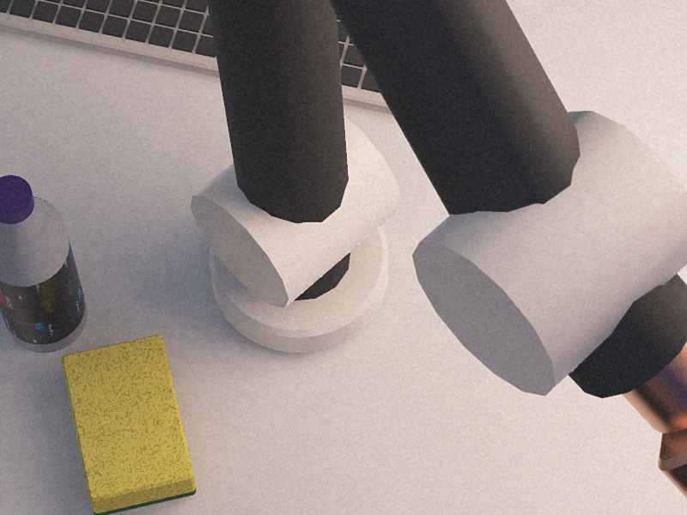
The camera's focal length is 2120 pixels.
Could you tell me how far apart the bottle @ 37,272 and the sponge @ 128,425 really are (cm)?
Answer: distance from the bottle @ 37,272 to the sponge @ 128,425 is roughly 13 centimetres
Distance of the bottle @ 37,272 from the lens (cm)?
Answer: By my estimate, the bottle @ 37,272 is 144 centimetres from the camera.
How far apart are the point at 530,425 and the point at 298,79 in real space, point to point (cm)?
Answer: The point at 530,425 and the point at 298,79 sit about 37 centimetres from each other.
Measure the straight-line distance from the point at 24,26 to the point at 653,299. Answer in cm.
Answer: The point at 24,26 and the point at 653,299 sit about 75 centimetres from each other.
What's the depth of the sponge @ 128,425 in this frame (cm)?
Answer: The distance from the camera to the sponge @ 128,425 is 149 centimetres.
